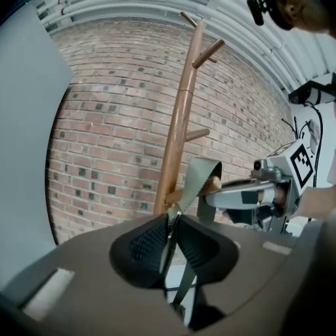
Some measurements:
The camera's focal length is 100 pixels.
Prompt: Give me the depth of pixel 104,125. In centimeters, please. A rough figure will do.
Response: approx. 44 centimeters

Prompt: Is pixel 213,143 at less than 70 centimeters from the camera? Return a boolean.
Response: true

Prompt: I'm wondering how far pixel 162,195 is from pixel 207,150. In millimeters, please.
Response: approx. 478 millimeters

